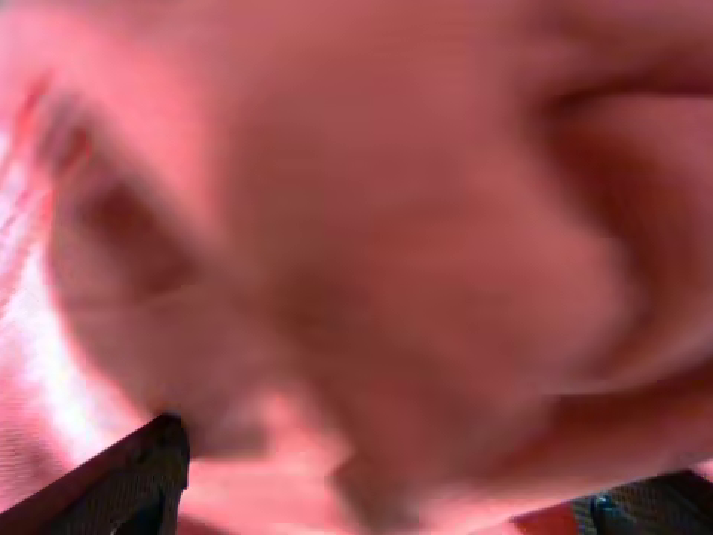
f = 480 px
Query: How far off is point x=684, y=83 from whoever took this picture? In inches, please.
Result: 3 inches
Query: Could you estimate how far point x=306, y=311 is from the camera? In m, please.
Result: 0.09 metres
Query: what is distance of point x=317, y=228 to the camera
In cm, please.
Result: 8 centimetres
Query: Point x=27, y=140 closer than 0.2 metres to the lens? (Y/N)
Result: Y
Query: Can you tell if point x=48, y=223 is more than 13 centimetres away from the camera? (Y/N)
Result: N
